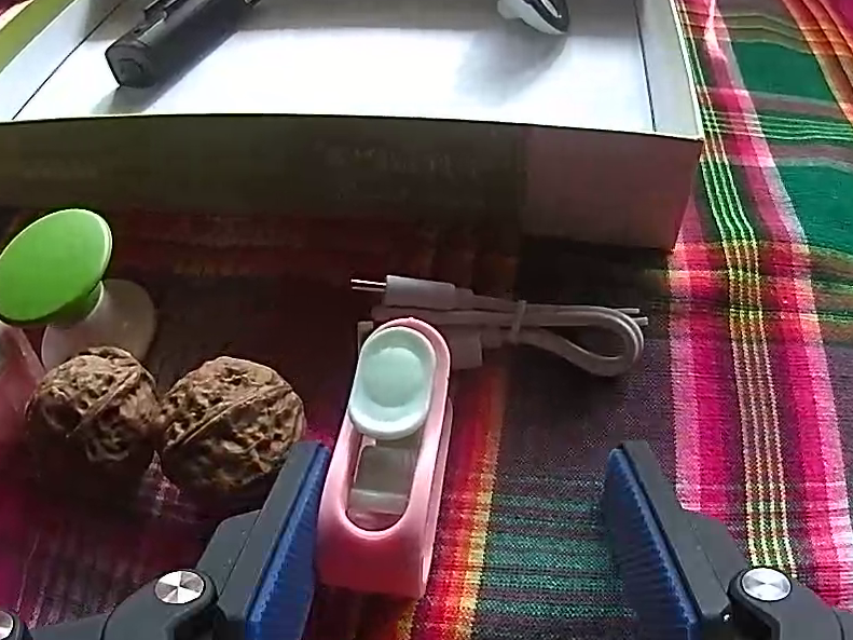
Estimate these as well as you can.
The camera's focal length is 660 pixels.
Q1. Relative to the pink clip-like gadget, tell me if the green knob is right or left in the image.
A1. left

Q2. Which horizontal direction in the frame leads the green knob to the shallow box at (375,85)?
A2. right

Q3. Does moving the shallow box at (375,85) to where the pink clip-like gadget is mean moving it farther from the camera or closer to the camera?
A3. closer

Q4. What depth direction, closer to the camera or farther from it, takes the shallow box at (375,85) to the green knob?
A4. closer

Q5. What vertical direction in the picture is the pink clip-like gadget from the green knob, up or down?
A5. down

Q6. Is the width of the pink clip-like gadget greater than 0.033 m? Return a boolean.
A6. false

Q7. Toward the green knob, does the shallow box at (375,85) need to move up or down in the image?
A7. down

